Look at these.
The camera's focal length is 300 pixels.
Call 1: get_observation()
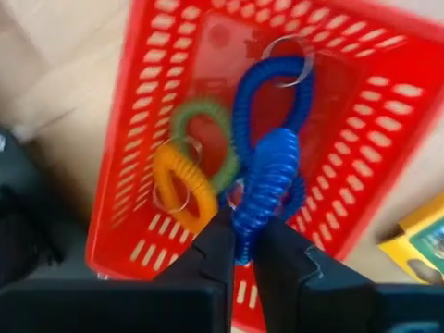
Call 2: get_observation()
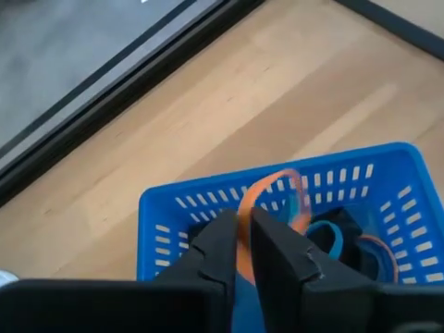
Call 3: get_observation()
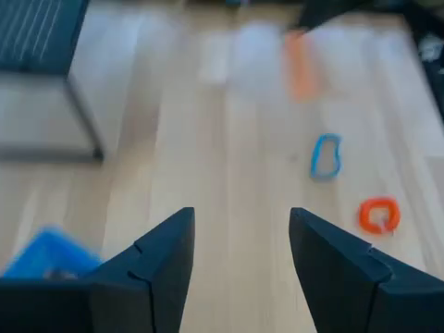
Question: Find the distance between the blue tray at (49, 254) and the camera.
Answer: Around 28.9 centimeters

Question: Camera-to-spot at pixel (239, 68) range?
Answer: Around 46.5 centimeters

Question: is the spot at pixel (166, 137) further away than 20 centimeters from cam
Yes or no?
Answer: Yes

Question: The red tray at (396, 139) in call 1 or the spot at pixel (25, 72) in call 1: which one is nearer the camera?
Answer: The red tray at (396, 139) in call 1

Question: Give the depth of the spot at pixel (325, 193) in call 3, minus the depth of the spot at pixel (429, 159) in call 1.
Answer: 21.9 centimeters

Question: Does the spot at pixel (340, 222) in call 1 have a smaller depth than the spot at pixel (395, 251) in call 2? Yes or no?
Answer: Yes

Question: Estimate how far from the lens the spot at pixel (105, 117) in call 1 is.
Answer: Around 18.4 centimeters

